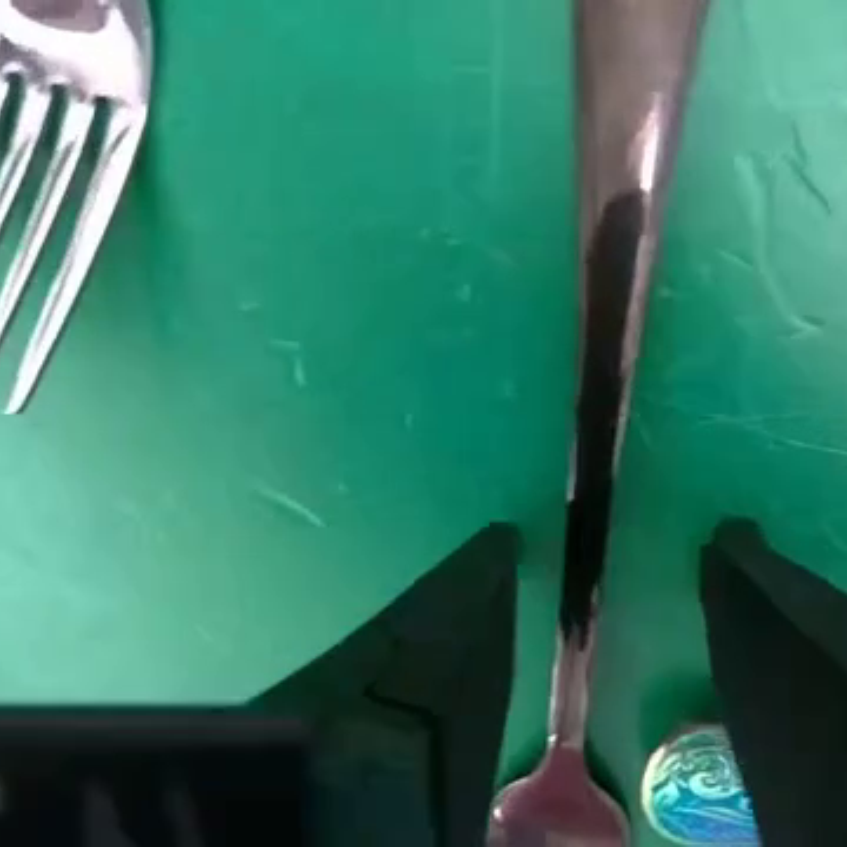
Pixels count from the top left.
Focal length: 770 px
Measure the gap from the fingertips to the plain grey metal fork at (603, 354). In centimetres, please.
about 3.2cm
